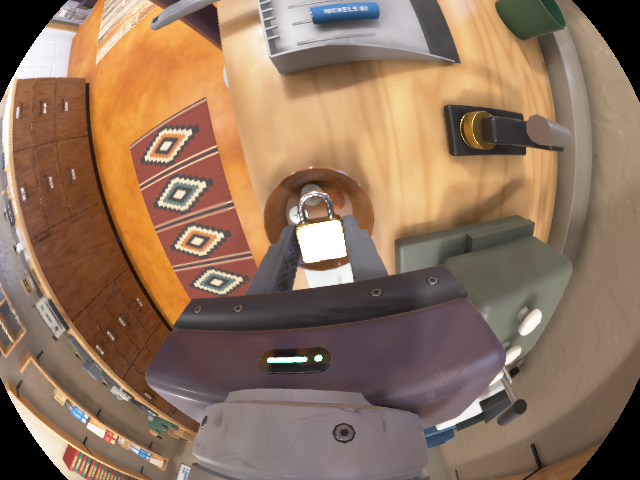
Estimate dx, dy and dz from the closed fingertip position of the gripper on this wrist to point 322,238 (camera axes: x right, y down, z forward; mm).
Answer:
(1, 5, -10)

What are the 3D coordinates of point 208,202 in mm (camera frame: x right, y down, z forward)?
(-658, -221, 1106)

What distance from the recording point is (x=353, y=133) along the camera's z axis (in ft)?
0.65

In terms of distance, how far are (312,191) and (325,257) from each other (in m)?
0.06

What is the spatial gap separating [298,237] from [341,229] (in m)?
0.04

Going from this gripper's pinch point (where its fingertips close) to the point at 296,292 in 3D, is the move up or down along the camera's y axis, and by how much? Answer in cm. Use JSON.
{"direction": "down", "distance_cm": 2.6}

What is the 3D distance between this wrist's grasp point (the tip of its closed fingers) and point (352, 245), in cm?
6.4

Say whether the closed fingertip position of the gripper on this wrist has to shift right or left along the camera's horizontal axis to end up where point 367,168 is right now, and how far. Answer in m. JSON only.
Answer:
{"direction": "right", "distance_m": 0.050}

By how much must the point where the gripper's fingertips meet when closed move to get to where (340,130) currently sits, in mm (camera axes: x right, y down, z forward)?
(20, -106, 10)

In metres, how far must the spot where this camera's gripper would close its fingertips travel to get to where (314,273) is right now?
0.10

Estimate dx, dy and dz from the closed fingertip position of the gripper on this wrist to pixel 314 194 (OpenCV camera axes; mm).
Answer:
(-5, -30, -21)

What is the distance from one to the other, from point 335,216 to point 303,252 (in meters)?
0.04

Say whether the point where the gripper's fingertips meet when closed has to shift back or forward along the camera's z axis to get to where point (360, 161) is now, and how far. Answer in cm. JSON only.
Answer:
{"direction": "forward", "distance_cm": 2.3}

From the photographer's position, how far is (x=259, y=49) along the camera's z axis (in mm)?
155

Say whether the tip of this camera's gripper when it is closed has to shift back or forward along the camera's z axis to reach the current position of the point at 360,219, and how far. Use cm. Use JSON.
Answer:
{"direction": "forward", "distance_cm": 3.2}

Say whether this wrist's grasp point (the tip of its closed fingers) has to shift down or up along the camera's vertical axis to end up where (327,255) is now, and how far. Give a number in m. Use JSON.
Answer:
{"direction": "down", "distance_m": 0.020}

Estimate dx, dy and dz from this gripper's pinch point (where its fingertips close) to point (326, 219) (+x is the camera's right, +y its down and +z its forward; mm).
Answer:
(4, -10, -13)

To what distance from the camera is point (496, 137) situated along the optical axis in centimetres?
13.0

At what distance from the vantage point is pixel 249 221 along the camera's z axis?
1157 mm

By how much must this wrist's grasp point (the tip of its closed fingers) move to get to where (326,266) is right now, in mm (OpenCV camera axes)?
(6, 35, 40)
